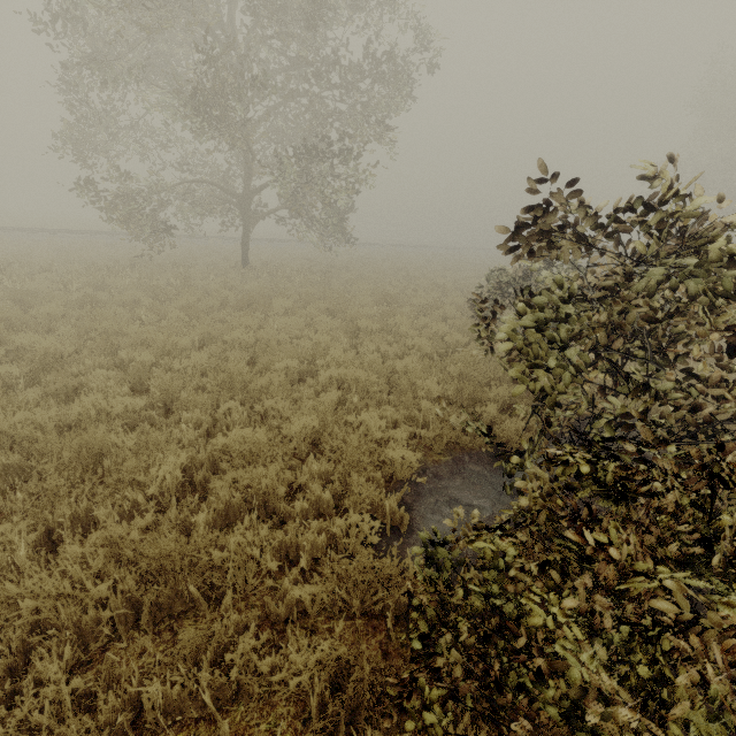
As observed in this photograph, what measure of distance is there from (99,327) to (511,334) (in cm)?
827

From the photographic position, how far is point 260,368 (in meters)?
6.88

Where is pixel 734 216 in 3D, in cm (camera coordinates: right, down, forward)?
(363, -150, 364)

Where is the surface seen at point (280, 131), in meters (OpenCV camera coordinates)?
(-4.37, -11.74, 18.28)

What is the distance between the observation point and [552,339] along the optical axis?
132 inches

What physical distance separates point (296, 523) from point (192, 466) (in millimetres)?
1551

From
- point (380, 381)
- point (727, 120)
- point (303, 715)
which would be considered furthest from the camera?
point (727, 120)

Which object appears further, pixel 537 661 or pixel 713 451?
pixel 537 661

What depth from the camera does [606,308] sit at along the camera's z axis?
12.5ft

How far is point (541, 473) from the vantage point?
2027mm

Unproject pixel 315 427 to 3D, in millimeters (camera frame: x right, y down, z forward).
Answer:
(-746, 844, 5246)

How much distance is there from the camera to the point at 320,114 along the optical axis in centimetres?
1511

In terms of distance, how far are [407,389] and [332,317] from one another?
6066 mm

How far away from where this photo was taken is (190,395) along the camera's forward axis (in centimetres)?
533

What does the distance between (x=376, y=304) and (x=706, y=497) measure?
12184 mm

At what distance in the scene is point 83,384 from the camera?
240 inches

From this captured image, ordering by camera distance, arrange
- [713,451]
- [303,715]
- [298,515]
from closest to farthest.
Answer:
[713,451], [303,715], [298,515]

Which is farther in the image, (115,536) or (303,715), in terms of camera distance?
(115,536)

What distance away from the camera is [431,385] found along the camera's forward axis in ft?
21.7

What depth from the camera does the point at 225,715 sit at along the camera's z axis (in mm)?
2432

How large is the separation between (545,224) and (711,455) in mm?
2924

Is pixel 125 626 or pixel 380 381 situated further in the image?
pixel 380 381

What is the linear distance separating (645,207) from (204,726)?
5.30 meters
